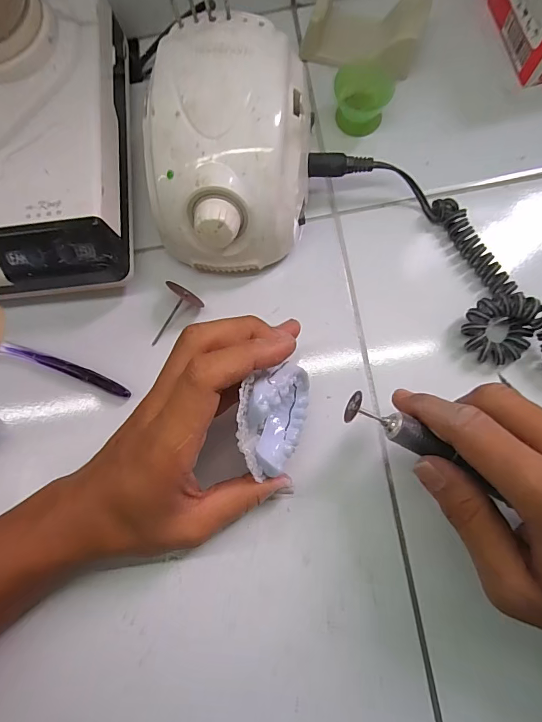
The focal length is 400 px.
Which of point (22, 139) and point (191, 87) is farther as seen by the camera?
point (22, 139)

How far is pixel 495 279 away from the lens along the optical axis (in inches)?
10.90

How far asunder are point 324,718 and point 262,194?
1.087 ft

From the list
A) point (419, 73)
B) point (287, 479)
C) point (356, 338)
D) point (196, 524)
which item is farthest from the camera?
point (419, 73)

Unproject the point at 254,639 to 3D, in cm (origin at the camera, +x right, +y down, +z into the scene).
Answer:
(-1.1, 18.4, 26.4)

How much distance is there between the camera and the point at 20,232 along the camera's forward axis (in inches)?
9.82

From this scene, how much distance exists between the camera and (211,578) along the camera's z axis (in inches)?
10.69

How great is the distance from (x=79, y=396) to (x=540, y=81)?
46.2 centimetres

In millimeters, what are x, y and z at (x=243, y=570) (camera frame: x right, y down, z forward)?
(-19, 142, 270)

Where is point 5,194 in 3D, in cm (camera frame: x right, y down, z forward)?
(-17.0, -10.7, 25.6)

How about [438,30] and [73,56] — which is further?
[438,30]

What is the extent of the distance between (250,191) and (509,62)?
248 millimetres

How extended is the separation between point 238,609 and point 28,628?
0.469 ft

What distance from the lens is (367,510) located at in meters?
0.270

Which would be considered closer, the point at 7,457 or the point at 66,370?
the point at 66,370

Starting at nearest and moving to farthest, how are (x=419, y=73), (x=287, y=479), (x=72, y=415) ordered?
(x=287, y=479), (x=419, y=73), (x=72, y=415)

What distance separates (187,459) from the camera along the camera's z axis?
0.664ft

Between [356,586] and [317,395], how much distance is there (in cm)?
12.7

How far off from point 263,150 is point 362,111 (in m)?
0.124

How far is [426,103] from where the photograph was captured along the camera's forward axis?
0.315 meters

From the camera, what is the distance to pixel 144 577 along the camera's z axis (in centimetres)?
26.9

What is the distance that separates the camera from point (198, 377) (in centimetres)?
19.0

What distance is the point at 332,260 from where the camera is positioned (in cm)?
29.9
